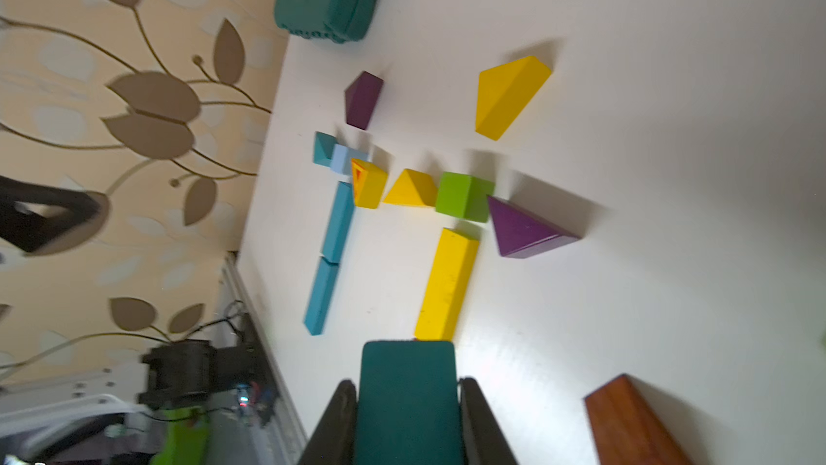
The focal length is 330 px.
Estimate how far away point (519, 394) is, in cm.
21.9
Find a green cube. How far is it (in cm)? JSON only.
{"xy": [462, 189], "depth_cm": 23.9}
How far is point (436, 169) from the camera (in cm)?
29.4
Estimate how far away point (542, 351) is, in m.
0.21
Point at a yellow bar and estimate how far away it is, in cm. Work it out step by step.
Position in the image: (456, 252)
Edge pixels: (428, 282), (465, 293)
Size in pixels = sqrt((465 - 428)^2 + (293 - 282)^2) = 39 px
True size ≈ 3.1 cm
Distance from the camera = focal length * true size / size in pixels = 330 * 3.1 / 39 = 26.2 cm
